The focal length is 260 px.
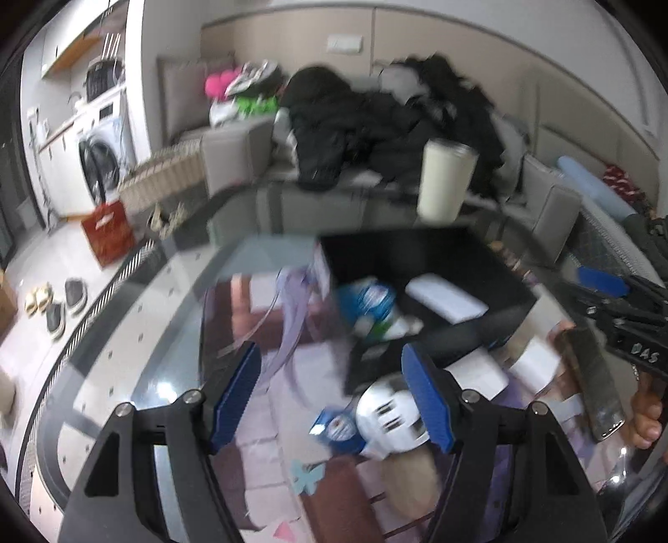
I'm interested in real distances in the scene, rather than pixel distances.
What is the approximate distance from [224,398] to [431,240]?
0.238m

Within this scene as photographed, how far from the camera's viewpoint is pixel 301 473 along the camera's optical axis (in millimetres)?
136

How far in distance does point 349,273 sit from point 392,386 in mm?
119

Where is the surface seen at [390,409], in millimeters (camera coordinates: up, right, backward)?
(-90, 40, -156)

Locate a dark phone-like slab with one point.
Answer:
(589, 380)

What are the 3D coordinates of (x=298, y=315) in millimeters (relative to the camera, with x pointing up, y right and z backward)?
(-36, -32, -243)

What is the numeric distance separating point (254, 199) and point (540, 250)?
1.859ft

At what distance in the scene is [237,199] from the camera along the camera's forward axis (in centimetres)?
46.2

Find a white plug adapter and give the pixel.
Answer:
[390, 414]

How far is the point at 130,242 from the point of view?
1.035m

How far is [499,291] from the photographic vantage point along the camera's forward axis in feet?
0.695

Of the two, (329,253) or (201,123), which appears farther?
(201,123)

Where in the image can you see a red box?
[109, 234]

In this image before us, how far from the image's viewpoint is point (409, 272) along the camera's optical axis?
274mm

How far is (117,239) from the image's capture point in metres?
0.955

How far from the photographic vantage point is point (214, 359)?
20.0 centimetres

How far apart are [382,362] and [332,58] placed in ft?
4.735

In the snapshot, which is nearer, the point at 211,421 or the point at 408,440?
the point at 211,421

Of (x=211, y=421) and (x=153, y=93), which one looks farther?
(x=153, y=93)

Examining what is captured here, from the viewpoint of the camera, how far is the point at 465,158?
301 mm

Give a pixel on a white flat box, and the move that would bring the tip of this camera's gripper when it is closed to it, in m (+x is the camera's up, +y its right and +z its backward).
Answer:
(447, 299), offset (0.014, 0.116, -0.109)

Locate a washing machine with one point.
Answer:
(100, 159)

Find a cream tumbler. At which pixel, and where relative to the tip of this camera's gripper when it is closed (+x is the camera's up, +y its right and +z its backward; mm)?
(445, 180), offset (180, 167, -205)
